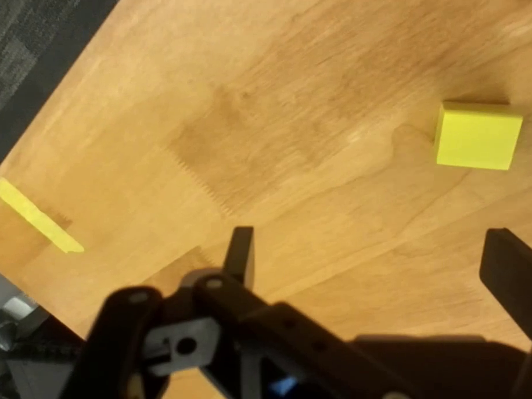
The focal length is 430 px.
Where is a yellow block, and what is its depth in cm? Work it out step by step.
Location: (478, 139)
Edge pixels: (438, 131), (517, 138)
Span in pixels = sqrt((517 - 438)^2 + (138 - 131)^2) = 79 px
Actual span ≈ 3.6 cm
Depth = focal length * actual span / span in pixels = 430 * 3.6 / 79 = 19.6 cm
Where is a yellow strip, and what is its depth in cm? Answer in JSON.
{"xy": [38, 216], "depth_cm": 37.0}
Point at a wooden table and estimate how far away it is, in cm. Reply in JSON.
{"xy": [285, 184], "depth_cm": 28.3}
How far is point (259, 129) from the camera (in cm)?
26.5
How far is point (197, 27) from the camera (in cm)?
24.1
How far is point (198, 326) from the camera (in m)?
0.11
